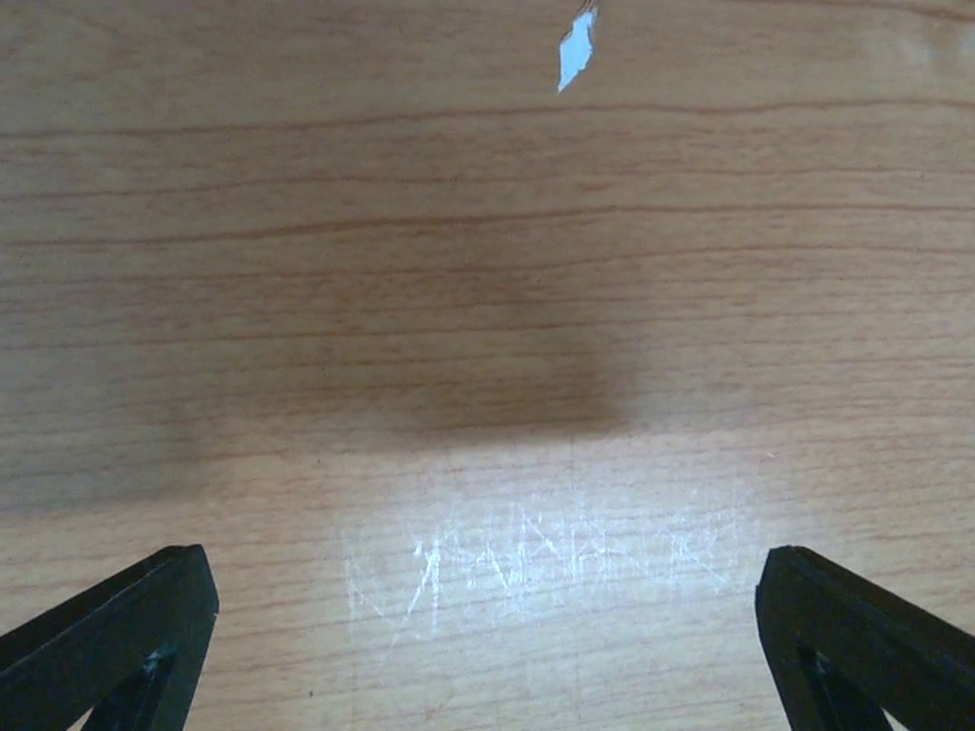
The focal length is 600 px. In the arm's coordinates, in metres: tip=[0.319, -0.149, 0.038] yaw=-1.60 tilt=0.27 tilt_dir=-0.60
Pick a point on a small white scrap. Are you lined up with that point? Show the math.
Small white scrap: at (576, 44)
Spot straight below the gripper: (466, 510)
Gap right in the image: about 0.019 m
Gap up in the image: about 0.088 m
Image right, in the arm's axes = (cos(yaw), sin(yaw)) = (cos(-1.60), sin(-1.60)) = (-0.029, -1.000)
Image up, in the arm's axes = (-sin(yaw), cos(yaw)) = (1.000, -0.029)
Move = gap right * image right + gap up * image up = 0.019 * (-0.029, -1.000) + 0.088 * (1.000, -0.029) = (0.087, -0.022) m
New position = tip + move = (0.319, -0.149) + (0.087, -0.022) = (0.406, -0.171) m
Length of the move = sqrt(0.087^2 + (-0.022)^2) = 0.090 m
Lined up (within 0.02 m)? 0.090 >= 0.02, so no
